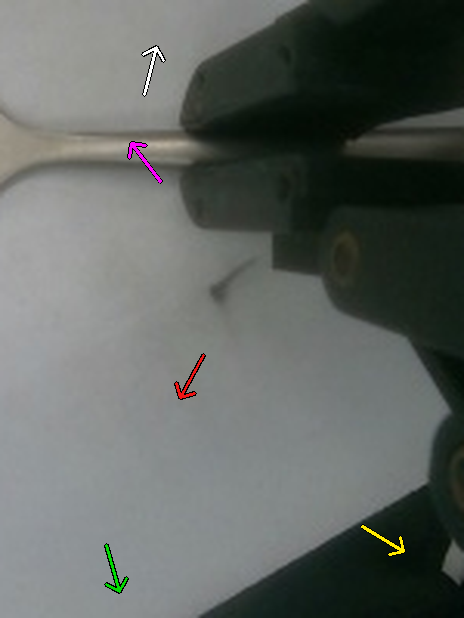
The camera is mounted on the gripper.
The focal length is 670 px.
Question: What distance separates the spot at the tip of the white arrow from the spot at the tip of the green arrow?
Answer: 3.6in

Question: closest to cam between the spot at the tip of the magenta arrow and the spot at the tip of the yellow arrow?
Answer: the spot at the tip of the magenta arrow

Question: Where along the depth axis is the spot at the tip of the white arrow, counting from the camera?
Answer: 4.1in

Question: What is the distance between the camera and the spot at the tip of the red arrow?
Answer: 4.6in

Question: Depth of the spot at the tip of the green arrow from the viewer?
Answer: 4.7in

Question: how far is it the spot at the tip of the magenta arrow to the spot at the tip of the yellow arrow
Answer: 6.4in

